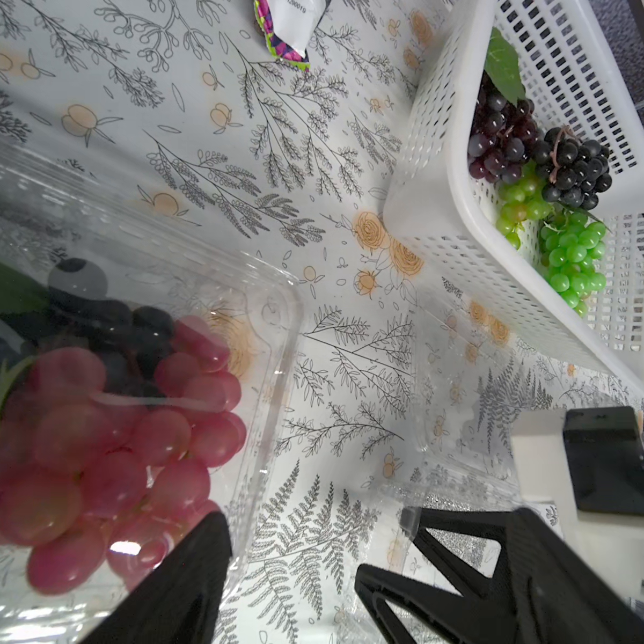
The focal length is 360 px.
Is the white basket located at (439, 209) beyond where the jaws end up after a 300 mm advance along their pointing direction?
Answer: No.
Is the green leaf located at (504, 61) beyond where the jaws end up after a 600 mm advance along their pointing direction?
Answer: No.
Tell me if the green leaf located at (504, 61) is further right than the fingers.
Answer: Yes.
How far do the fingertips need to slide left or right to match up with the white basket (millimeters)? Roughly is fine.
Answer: Right by 44 mm.
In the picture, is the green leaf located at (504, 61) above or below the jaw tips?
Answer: Above.
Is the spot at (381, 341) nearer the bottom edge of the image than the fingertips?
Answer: No.
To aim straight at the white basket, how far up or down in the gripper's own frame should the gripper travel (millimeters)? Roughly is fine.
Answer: Up by 47 mm.
